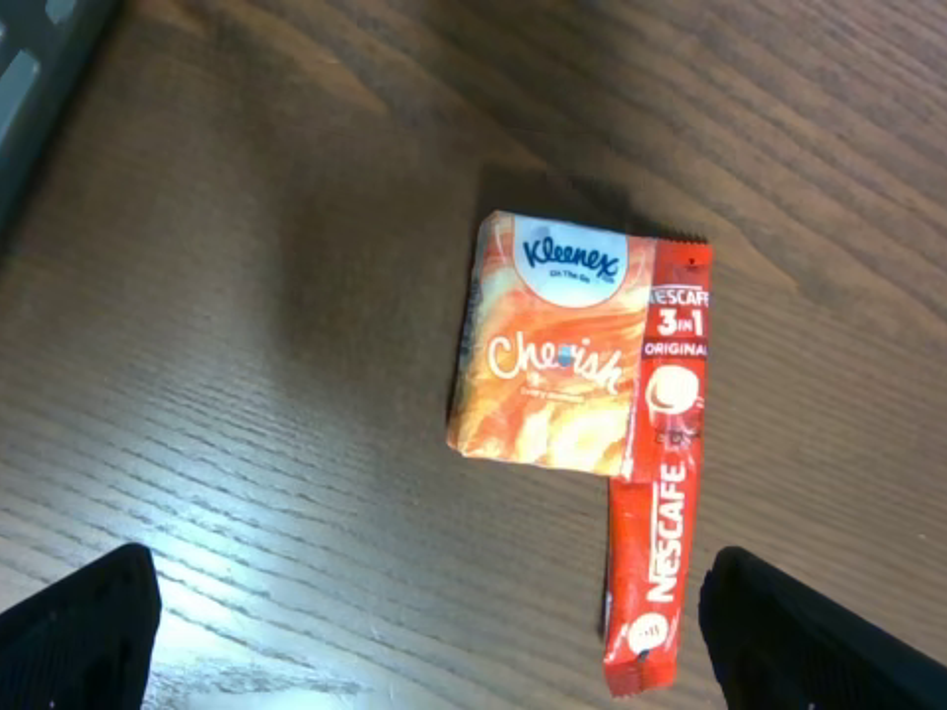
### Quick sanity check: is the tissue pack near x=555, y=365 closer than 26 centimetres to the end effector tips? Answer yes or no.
yes

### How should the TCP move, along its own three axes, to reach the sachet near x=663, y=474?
right by 8.2 centimetres, down by 6.0 centimetres, forward by 10.7 centimetres

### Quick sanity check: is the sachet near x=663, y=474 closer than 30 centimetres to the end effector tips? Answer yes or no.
yes

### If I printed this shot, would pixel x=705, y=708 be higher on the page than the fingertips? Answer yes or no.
no

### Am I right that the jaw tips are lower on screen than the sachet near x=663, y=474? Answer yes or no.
yes

